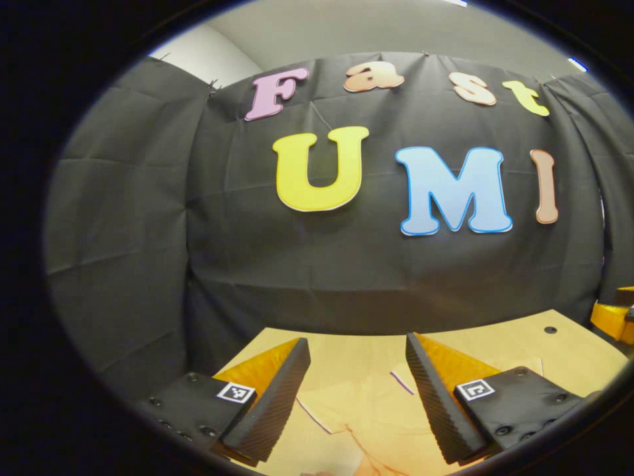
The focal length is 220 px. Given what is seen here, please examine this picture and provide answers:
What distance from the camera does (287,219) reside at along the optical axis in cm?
76.1

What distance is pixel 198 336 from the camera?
0.863 metres

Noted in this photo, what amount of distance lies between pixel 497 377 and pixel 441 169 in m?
0.727

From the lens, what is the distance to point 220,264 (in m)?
0.849

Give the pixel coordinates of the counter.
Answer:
(516,340)

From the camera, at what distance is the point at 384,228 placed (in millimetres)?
657

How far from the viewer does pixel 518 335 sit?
1.229 feet

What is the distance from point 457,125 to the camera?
1.898 ft

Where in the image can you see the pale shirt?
(369,416)

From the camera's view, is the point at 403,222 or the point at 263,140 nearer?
the point at 403,222

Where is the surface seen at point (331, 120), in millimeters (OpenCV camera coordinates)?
(36, -575, 784)

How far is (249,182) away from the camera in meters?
0.846

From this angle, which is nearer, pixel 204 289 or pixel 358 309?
pixel 358 309

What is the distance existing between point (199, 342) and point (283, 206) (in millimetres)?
903

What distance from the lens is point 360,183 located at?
69.4 centimetres

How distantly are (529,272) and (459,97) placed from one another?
2.950 ft

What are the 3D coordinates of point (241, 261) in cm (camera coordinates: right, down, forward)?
(-30.9, 10.4, 81.3)

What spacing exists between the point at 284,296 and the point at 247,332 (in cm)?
29.9
